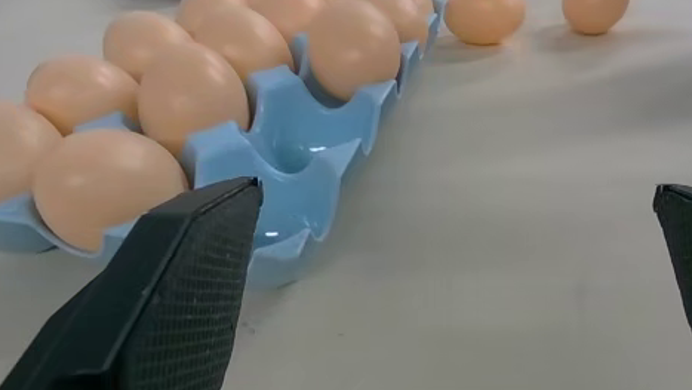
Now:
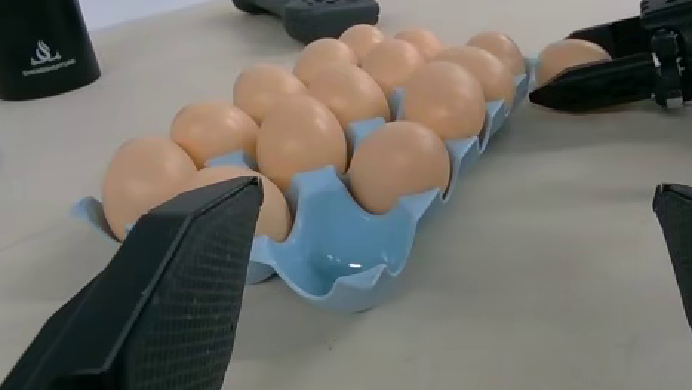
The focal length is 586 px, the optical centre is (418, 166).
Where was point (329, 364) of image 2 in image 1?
[253, 348]
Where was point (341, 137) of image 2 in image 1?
[240, 89]
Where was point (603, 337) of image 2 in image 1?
[551, 283]
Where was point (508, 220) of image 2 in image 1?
[433, 169]
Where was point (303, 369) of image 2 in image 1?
hidden
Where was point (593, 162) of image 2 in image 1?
[513, 103]
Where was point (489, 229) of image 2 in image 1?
[414, 180]
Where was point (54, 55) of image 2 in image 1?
out of view
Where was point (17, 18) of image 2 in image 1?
out of view
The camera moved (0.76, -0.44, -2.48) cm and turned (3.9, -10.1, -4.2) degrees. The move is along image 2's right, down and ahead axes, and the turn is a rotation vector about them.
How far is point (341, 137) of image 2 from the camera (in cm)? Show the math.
In image 1: (240, 89)
Lens distortion: small
Corrected for the turn = (240, 89) rotated by (-3.9, 10.1, 4.2) degrees = (353, 123)
Shift in y = 123 - 137 = -14 px
Pixels from centre = 123 - 166 = -43 px
Depth = (focal length * move down - pixels from centre * move ahead) / shift = (586 * (-0.44) - (-43) * (-2.48)) / (-14) = (-257.84 - 106.64) / (-14) = -364.48 / (-14) = 26.0 cm
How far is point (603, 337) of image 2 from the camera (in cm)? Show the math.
In image 1: (551, 283)
Lens distortion: small
Corrected for the turn = (551, 283) rotated by (-3.9, 10.1, 4.2) degrees = (657, 347)
Shift in x = 657 - 603 = 54 px
Pixels from centre = 657 - 418 = 239 px
Depth = (focal length * move right - pixels from centre * move ahead) / shift = (586 * 0.76 - 239 * (-2.48)) / 54 = (445.36 - (-592.72)) / 54 = 1038.08 / 54 = 19.2 cm
